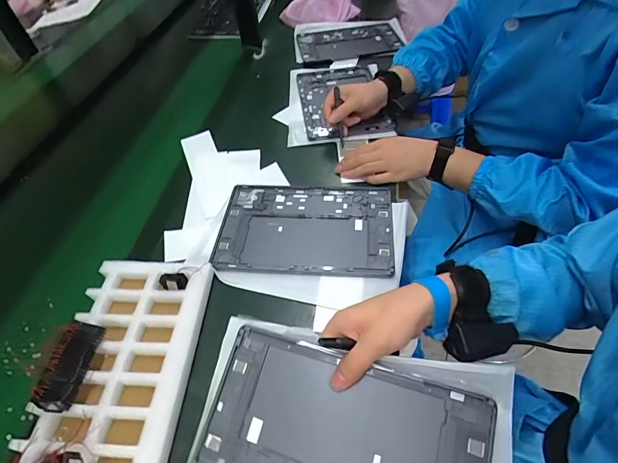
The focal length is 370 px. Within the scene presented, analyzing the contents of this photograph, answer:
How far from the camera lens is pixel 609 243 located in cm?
34.1

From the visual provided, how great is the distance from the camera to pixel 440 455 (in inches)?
12.91

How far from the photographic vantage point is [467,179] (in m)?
0.595

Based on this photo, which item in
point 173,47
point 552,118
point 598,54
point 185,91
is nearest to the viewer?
point 598,54

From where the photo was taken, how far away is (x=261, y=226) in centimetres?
56.6

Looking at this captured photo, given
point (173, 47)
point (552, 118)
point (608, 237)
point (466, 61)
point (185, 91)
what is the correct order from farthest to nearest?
point (173, 47)
point (185, 91)
point (466, 61)
point (552, 118)
point (608, 237)

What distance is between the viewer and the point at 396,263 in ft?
1.681

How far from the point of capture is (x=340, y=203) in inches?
23.10

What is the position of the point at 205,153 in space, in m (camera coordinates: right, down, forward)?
(-0.187, -0.141, 0.675)

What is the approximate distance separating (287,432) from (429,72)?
66.4 centimetres

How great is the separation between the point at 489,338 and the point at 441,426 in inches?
3.79

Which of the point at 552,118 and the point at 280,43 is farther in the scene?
the point at 280,43

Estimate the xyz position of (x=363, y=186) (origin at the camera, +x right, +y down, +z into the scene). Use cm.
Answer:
(8.8, -7.3, 60.5)

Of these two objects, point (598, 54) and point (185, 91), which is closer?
point (598, 54)

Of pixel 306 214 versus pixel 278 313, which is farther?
pixel 306 214

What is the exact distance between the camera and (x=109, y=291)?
0.477 meters

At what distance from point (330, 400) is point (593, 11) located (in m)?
0.529

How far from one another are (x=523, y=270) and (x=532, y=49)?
343 millimetres

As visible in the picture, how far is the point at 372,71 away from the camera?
842 millimetres

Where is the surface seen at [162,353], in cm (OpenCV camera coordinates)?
(-16.9, 14.0, 43.3)

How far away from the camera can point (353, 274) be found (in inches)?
19.55

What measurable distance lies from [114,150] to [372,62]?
139.6 centimetres

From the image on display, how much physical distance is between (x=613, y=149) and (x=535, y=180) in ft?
0.314
